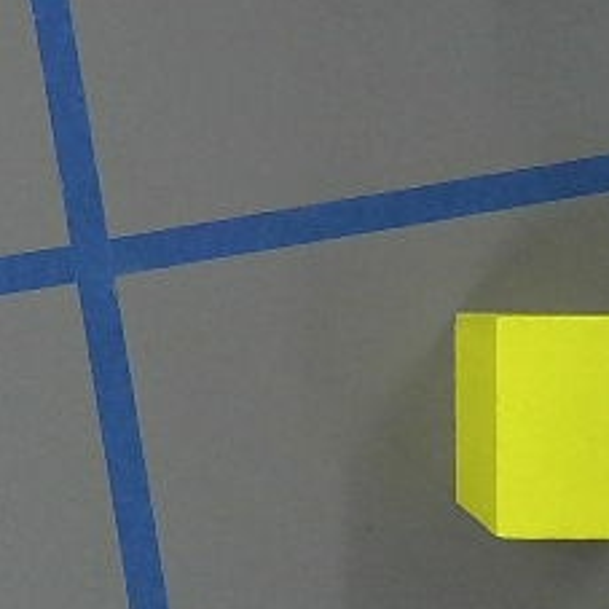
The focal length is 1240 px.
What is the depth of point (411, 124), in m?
0.334
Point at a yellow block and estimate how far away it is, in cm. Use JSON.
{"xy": [586, 441], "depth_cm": 28.4}
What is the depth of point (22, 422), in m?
0.327
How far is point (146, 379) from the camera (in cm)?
32.9
